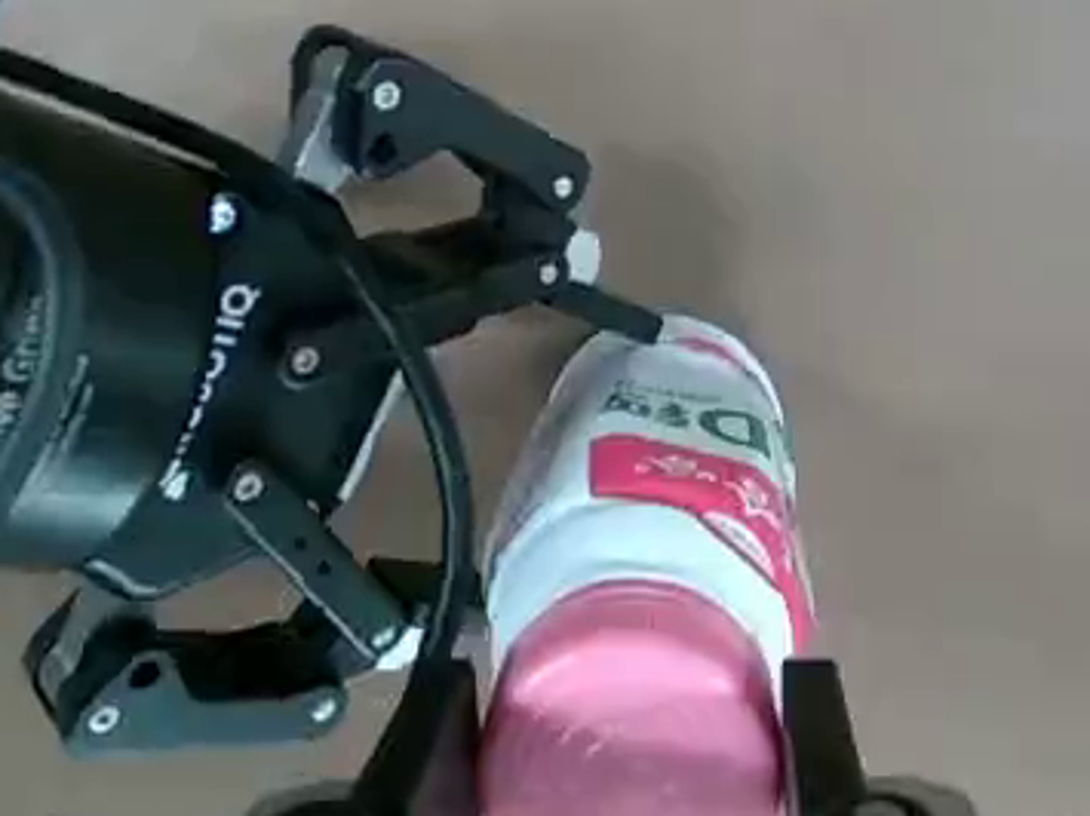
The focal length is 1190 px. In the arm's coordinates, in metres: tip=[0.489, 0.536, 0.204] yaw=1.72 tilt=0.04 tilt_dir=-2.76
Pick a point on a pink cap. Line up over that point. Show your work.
Pink cap: pixel (627, 746)
Spot straight below the gripper: (636, 706)
Error right in the picture ≈ -0.001 m
Error up in the picture ≈ -0.003 m
Picture right, in the arm's axes = (cos(yaw), sin(yaw)) = (cos(1.72), sin(1.72)) = (-0.149, 0.989)
Picture up, in the arm's axes = (-sin(yaw), cos(yaw)) = (-0.989, -0.149)
Move = error right × picture right + error up × picture up = -0.001 × (-0.149, 0.989) + (-0.003) × (-0.989, -0.149) = (0.003, -0.001) m
Goal = tip + move = (0.489, 0.536) + (0.003, -0.001) = (0.492, 0.535) m
Distance to move = √(0.003² + (-0.001)²) = 0.003 m
Lined up before the move (within 0.02 m)? 0.003 < 0.02, so yes
